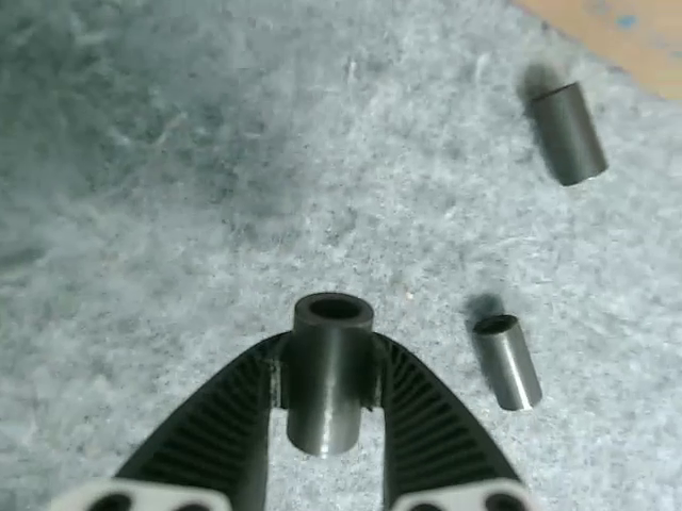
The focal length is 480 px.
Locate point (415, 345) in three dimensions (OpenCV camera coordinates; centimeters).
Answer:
(2.4, 3.6, 19.1)

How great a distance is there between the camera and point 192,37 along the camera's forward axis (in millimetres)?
166

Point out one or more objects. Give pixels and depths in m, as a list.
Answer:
- sleeve [331, 374]: 0.113 m

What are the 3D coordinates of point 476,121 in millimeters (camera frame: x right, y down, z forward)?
(47, -51, 184)

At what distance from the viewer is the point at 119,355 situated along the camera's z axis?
0.175m

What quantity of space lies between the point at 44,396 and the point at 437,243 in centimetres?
15.5

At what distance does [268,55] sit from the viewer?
0.559 ft

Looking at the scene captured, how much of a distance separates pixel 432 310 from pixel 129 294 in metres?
0.113

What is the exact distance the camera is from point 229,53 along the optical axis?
0.553 feet

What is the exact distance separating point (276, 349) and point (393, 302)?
0.077 meters

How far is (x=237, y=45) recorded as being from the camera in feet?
0.553

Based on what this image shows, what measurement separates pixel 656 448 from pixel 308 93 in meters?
0.212

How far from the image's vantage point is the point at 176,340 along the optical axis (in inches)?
6.99

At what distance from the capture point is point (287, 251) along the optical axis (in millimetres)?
180

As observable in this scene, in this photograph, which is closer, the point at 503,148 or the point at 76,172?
the point at 76,172

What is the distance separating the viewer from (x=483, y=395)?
0.198 metres

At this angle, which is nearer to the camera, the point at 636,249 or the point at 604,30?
the point at 604,30

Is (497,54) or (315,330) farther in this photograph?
(497,54)
